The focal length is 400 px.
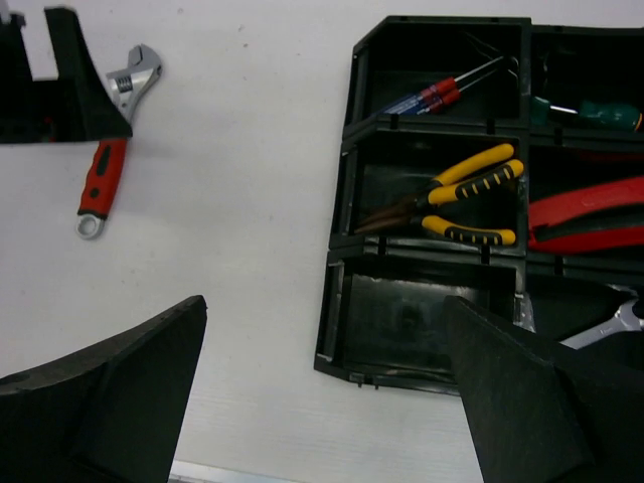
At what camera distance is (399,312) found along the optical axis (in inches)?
16.15

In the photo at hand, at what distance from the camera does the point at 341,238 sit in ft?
1.271

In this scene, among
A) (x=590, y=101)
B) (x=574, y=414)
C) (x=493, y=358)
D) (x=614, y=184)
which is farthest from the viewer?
(x=590, y=101)

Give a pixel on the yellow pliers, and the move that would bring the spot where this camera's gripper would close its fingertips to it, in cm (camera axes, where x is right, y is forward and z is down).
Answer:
(463, 196), offset (12.4, 20.4, -6.6)

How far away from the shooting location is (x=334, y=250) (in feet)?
1.294

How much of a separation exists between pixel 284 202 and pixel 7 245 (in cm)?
33.9

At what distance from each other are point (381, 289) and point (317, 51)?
0.303m

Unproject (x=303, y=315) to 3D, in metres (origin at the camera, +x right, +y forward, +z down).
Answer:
(-0.025, 0.423, 0.076)

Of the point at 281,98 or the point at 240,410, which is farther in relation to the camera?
the point at 281,98

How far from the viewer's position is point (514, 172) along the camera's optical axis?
1.093 ft

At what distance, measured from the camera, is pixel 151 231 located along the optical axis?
0.457 m

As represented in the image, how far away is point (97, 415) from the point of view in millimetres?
79

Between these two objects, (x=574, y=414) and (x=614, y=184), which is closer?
(x=574, y=414)

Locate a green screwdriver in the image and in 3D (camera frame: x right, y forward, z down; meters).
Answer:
(604, 110), at (0.291, 0.410, -0.141)

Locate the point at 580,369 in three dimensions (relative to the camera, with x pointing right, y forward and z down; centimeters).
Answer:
(4.9, 7.6, 2.4)

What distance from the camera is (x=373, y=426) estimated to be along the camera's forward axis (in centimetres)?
39.4

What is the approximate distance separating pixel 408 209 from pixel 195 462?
335mm

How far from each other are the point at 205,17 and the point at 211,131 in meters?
0.165

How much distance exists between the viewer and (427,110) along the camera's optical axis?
0.434 metres
